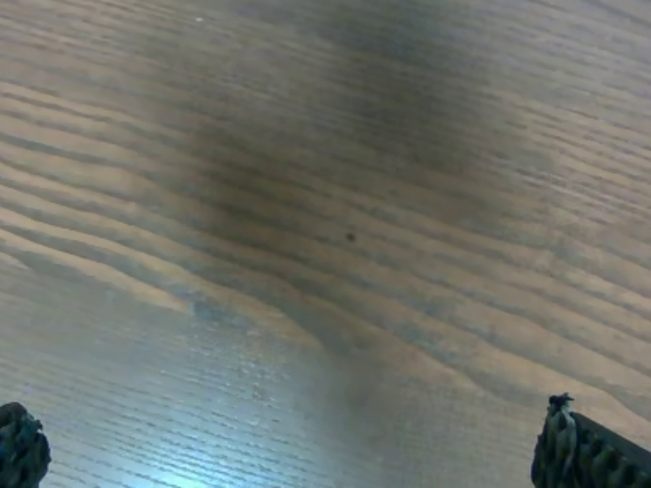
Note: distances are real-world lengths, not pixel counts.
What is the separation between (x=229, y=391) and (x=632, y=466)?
17.8 cm

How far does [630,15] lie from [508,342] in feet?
0.575

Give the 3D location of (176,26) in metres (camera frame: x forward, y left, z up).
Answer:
(0.251, 0.072, 0.104)

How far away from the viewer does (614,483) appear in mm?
73

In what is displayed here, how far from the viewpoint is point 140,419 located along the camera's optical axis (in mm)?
221

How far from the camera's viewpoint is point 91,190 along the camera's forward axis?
23.5 centimetres

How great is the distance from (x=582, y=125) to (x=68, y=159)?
0.794ft

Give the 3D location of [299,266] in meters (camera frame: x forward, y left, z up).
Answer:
(0.237, 0.012, -0.010)

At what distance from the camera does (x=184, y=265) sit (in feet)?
0.765

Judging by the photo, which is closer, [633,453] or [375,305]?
[633,453]

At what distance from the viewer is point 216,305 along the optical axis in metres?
0.231

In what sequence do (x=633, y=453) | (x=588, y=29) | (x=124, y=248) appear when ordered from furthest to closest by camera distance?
(x=588, y=29) → (x=124, y=248) → (x=633, y=453)

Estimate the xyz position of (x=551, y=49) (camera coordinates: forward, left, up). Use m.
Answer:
(0.265, -0.109, 0.095)

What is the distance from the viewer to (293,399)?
0.747 feet

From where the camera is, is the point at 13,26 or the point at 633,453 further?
the point at 13,26

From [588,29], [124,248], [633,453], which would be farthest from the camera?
[588,29]

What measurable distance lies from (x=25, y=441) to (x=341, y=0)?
239 millimetres

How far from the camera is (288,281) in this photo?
23.6cm

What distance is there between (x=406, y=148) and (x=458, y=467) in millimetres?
145

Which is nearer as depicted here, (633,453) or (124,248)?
(633,453)

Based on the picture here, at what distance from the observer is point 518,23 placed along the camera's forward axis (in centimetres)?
26.6

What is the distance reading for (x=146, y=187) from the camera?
237mm

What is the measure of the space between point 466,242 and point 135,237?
0.151 m
